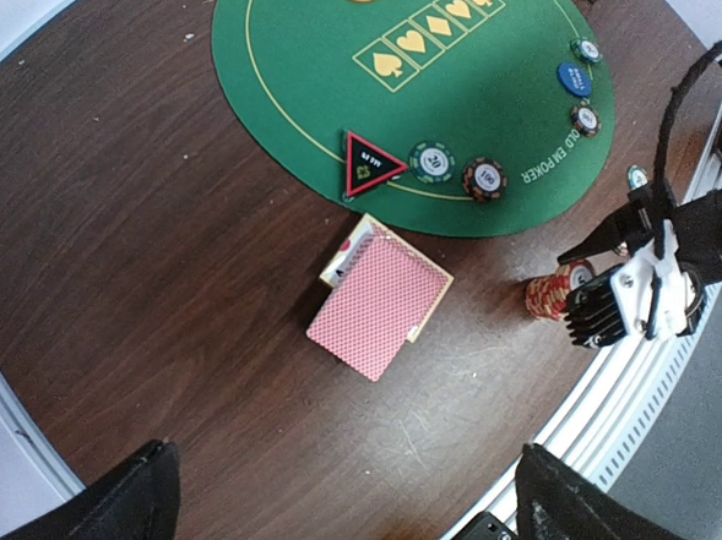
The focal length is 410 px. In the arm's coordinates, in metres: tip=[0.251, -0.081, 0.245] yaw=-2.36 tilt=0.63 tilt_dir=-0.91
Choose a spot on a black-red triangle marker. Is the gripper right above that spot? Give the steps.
Black-red triangle marker: at (372, 167)
Going straight down, the gripper lands at: (317, 380)
Gap right in the image ≈ 0.044 m
Gap up in the image ≈ 0.179 m
Image right, in the arm's axes = (cos(yaw), sin(yaw)) = (cos(-2.36), sin(-2.36)) = (-0.710, -0.704)
Image up, in the arm's axes = (-sin(yaw), cos(yaw)) = (0.704, -0.710)
Move = gap right · image right + gap up · image up = 0.044 · (-0.710, -0.704) + 0.179 · (0.704, -0.710) = (0.095, -0.158) m
Target = tip + move = (0.251, -0.081) + (0.095, -0.158) = (0.346, -0.239) m
Distance to move = √(0.095² + (-0.158)²) = 0.184 m
Lined up (within 0.02 m)? 0.184 ≥ 0.02, so no
